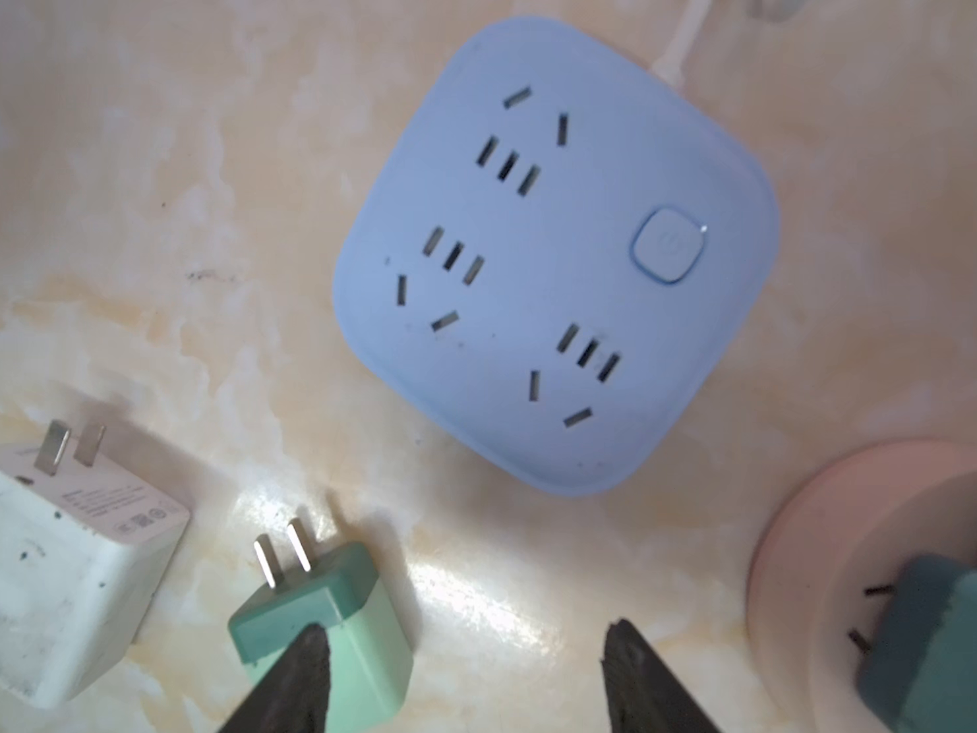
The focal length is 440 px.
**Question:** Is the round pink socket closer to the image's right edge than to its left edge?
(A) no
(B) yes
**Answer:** B

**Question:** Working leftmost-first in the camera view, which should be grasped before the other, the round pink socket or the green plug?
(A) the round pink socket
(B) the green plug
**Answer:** B

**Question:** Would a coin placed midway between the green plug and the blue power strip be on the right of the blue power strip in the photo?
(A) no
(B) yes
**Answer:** A

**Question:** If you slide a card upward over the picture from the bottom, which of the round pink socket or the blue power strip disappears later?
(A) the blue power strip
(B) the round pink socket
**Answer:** A

